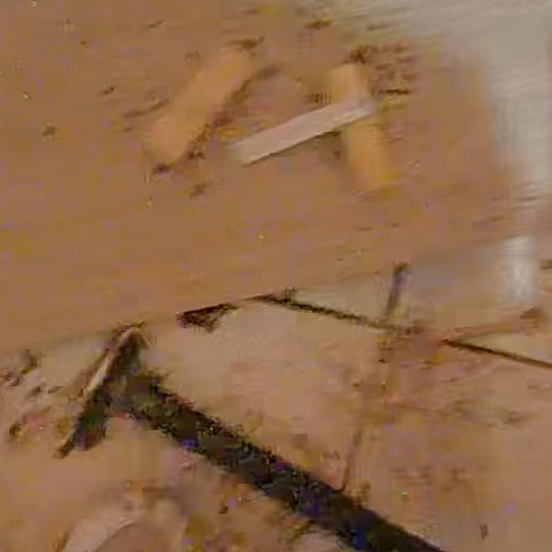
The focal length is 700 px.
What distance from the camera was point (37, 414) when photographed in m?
0.43

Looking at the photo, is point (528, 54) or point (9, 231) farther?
point (528, 54)

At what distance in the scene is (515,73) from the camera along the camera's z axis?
0.47 metres

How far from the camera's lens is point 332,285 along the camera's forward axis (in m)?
0.46

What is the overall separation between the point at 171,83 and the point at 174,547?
11.12 inches

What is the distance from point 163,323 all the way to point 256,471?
0.11 metres

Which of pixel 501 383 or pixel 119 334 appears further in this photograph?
pixel 501 383

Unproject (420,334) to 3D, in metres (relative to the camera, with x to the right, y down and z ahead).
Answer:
(0.095, 0.041, 0.486)

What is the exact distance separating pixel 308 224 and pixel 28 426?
220mm

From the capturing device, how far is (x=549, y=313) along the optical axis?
50.3cm

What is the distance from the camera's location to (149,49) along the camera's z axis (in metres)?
0.42

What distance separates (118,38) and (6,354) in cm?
20.9

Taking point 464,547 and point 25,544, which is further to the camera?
point 464,547

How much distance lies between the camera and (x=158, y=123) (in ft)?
1.39

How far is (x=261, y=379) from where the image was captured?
0.46 meters

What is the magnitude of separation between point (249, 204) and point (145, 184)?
0.217 feet

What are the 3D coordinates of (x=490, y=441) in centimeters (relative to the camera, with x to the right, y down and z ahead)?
(14.6, 11.5, 50.0)

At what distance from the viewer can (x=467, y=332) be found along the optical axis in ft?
1.62

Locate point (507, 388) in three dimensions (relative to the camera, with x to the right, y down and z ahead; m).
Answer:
(0.157, 0.079, 0.502)

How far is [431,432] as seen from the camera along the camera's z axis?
0.49 m

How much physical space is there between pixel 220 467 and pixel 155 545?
6.3cm
